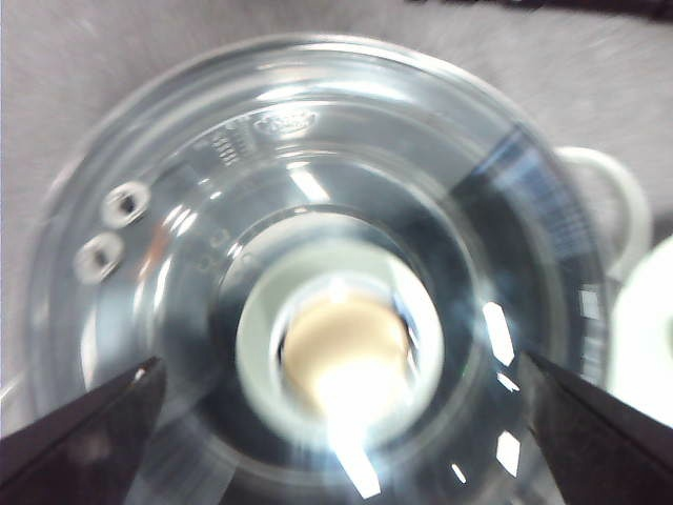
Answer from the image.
* **the surface at 172,281 to the surface at 226,218 straight line (cm):** 4.5
* **the surface at 505,154 to the surface at 158,334 straight line (cm):** 19.7
* **depth to the surface at 589,57 (cm):** 36.1
